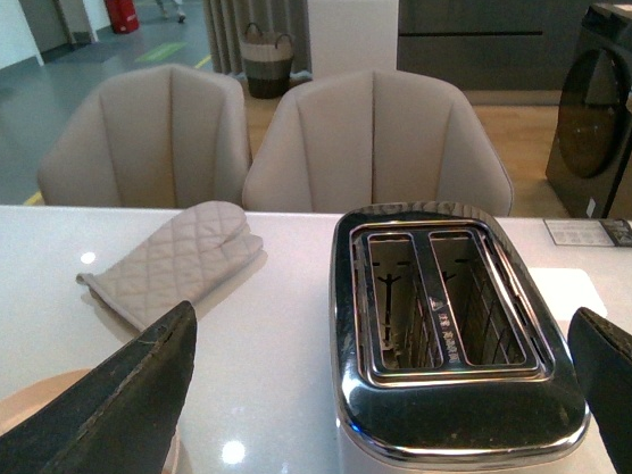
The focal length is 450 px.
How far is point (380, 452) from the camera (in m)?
0.239
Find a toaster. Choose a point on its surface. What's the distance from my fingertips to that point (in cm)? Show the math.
Where the fingertips would meet: at (380, 320), depth ≈ 10.0 cm
Toaster: at (452, 317), depth ≈ 30.9 cm
Forward = object depth − fingertip depth = 30.9 − 10.0 = 20.9 cm
Right of the fingertips ≈ 6.6 cm
Down from the fingertips ≈ 4.5 cm
Distance = √(forward² + right² + down²) = √(20.9² + 6.6² + 4.5²) = 22.4 cm
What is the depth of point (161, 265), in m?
0.614
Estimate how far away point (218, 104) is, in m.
0.906
